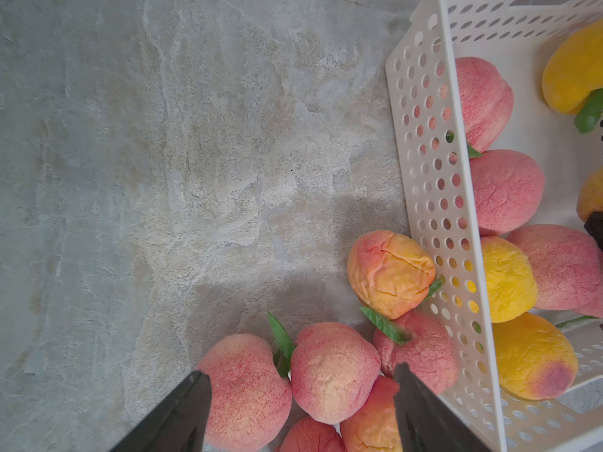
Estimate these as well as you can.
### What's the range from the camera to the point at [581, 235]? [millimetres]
212 millimetres

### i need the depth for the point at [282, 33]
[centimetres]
22.6 centimetres

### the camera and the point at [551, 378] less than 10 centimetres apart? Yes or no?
no

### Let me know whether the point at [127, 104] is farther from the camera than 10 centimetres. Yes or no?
yes

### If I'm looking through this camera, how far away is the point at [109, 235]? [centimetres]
19.8 centimetres

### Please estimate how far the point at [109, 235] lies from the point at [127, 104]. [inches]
3.8 inches

